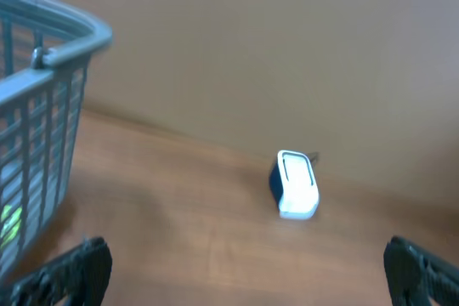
Question: Sideways, where's the green packet seen at column 13, row 223 compared to the fingertips (cm)? Tell me briefly.
Answer: About 23.2 centimeters left.

Question: Say the depth of the green packet seen at column 13, row 223. [cm] Tell me briefly.
Answer: Looks like 27.0 centimeters.

Question: How deep is the basket seen at column 39, row 37 relative to the fingertips, in the gripper's pointing direction (cm)? Tell me briefly.
Answer: Roughly 29.3 centimeters.

Question: Based on this wrist cam shot, is the basket seen at column 39, row 37 left of where the TCP is now?
Answer: yes

